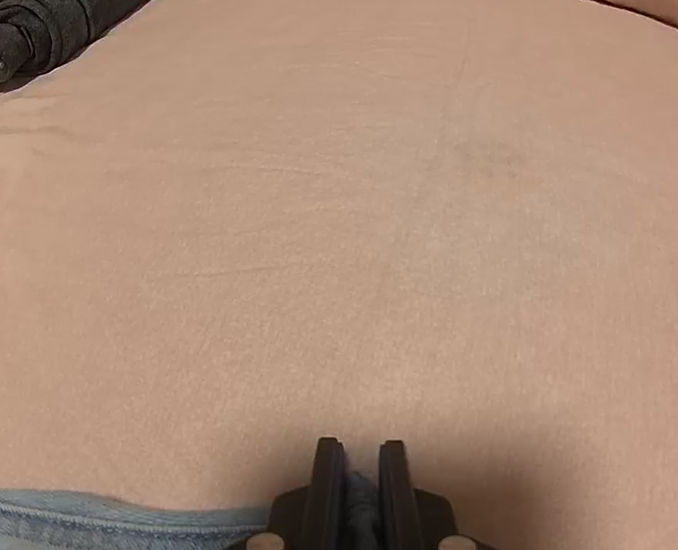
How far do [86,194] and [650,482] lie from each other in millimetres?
247

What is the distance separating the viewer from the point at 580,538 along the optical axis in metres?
0.094

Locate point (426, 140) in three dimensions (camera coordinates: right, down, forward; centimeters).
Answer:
(3.7, -5.9, 19.9)

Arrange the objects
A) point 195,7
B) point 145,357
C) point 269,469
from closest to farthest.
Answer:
point 269,469
point 145,357
point 195,7

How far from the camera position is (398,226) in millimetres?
166

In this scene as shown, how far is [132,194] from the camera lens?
0.194m

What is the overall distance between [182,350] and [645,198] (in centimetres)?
19.0

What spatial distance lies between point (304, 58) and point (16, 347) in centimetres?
21.4

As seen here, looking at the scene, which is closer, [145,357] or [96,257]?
[145,357]

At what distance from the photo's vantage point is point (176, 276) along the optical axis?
0.160 metres

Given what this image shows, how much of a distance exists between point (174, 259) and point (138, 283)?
0.052ft

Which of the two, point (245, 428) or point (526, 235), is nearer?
point (245, 428)

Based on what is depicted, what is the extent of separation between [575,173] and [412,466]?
141 millimetres

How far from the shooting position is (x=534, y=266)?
0.150 m

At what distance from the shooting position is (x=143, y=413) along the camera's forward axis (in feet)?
0.419

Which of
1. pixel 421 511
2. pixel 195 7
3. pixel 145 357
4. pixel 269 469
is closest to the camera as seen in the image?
pixel 421 511

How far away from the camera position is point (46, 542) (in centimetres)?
8.7

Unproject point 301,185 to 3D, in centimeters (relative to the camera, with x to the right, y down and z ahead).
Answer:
(-1.5, -3.6, 18.5)

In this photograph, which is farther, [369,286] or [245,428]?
[369,286]

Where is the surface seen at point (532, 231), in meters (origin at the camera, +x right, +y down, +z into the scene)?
(0.069, -0.017, 0.161)

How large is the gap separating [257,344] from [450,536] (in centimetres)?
8.4

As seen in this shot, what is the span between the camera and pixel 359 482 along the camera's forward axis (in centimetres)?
11.0

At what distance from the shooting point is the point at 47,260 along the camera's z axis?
17.5 centimetres
